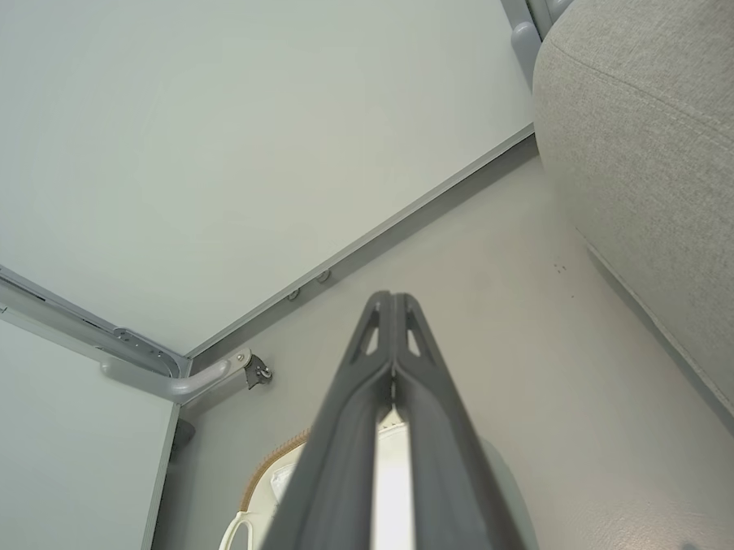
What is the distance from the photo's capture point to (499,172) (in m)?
0.781

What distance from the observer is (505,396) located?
0.525 metres

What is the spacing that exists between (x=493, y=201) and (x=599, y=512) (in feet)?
1.692

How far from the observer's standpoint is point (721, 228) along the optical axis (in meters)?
0.202

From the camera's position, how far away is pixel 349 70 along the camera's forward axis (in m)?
0.594

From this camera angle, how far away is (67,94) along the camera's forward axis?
56.3 cm

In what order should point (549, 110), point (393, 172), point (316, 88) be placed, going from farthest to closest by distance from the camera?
1. point (393, 172)
2. point (316, 88)
3. point (549, 110)

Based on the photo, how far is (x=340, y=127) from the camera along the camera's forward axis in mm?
650

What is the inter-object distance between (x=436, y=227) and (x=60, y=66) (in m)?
0.647

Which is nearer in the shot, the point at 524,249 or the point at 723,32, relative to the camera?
the point at 723,32

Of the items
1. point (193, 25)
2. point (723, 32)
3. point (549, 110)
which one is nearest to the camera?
point (723, 32)

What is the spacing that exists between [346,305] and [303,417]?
0.235 m

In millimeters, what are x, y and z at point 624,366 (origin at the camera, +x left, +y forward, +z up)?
(-303, 458, -108)

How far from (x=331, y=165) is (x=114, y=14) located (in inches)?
14.04

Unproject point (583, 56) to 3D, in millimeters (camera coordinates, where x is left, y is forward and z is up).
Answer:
(-169, 302, 171)

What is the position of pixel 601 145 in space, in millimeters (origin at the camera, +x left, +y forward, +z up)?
(-173, 286, 95)

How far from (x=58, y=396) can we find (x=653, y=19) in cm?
91.3

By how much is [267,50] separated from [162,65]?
5.78 inches

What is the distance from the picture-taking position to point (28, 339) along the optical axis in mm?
683

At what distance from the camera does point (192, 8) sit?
518mm

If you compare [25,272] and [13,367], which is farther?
[25,272]

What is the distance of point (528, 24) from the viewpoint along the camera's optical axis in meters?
0.572
